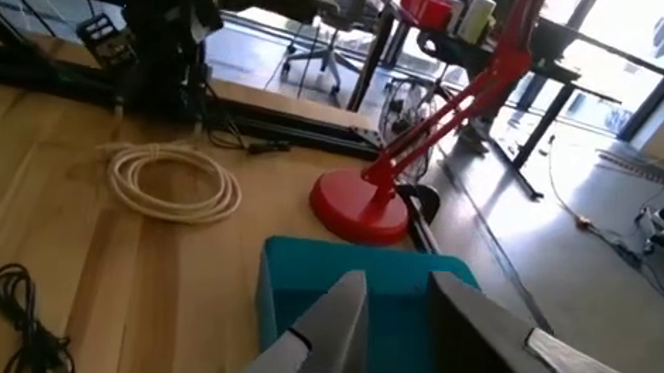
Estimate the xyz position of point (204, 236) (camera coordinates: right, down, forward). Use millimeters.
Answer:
(-147, 59, 538)

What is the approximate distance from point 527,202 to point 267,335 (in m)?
2.980

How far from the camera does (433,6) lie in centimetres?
232.7

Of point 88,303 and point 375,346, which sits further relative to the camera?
point 375,346

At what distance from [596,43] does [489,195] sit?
260.2cm

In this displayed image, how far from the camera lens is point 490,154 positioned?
3489 millimetres

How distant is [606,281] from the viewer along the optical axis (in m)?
2.551

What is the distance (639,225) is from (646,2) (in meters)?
2.296

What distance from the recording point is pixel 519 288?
2.209m

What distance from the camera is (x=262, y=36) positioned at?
359.0cm

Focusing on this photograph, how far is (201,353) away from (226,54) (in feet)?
9.553

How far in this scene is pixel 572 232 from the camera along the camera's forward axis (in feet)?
9.540

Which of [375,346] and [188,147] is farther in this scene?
[188,147]

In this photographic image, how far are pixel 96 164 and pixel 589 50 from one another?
4980 millimetres

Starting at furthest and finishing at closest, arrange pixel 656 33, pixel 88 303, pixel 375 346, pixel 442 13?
pixel 656 33, pixel 442 13, pixel 375 346, pixel 88 303

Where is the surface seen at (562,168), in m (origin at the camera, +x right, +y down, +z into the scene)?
(1.965, -0.149, 3.783)

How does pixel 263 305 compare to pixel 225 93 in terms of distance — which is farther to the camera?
pixel 225 93

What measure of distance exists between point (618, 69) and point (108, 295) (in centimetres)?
538.3

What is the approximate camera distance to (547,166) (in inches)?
145.97

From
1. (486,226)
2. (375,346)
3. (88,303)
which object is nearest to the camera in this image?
(88,303)

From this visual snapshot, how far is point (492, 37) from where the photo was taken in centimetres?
253.8

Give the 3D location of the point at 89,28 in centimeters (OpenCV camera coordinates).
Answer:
(-24.5, -15.9, 48.6)

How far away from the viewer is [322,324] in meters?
0.075
